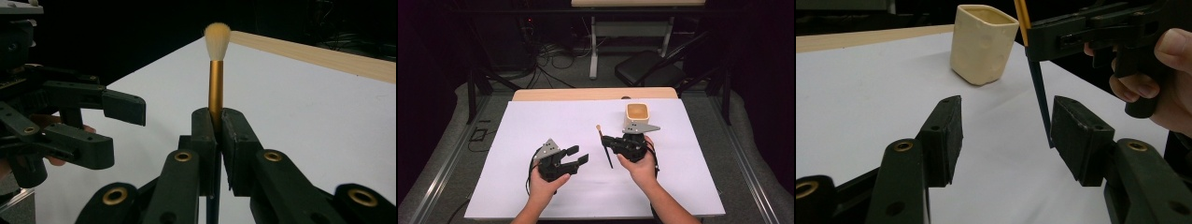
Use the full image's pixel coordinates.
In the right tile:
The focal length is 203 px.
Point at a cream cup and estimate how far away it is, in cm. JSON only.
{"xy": [982, 45], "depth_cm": 29.5}
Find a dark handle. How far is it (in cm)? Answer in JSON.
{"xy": [1040, 93], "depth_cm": 16.4}
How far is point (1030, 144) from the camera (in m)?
0.282
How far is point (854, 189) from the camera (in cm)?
6.5
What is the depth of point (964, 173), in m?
0.221
